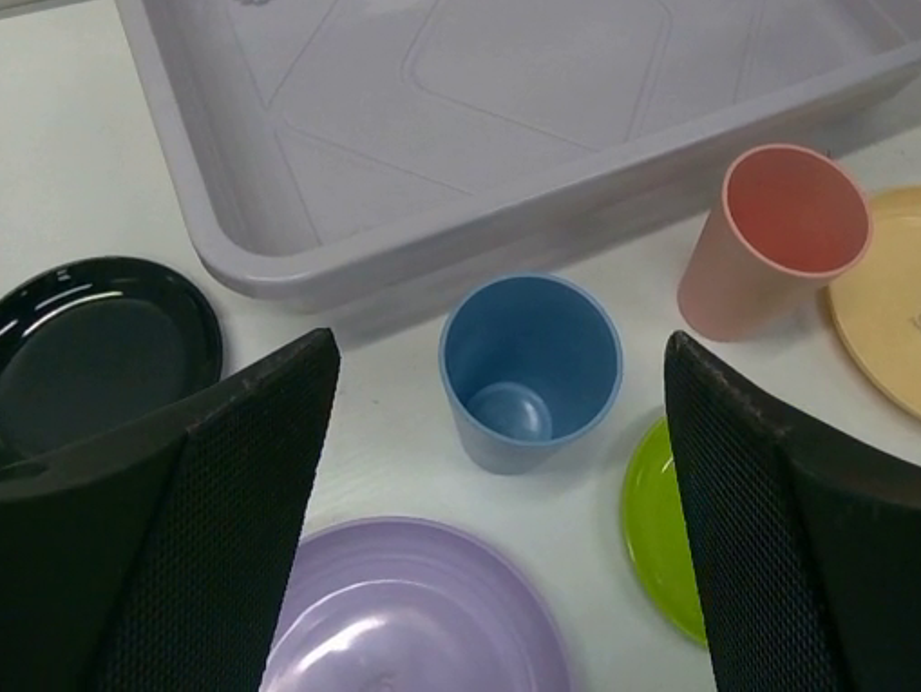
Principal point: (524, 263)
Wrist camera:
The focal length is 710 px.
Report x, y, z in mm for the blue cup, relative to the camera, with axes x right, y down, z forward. (4, 49, 417)
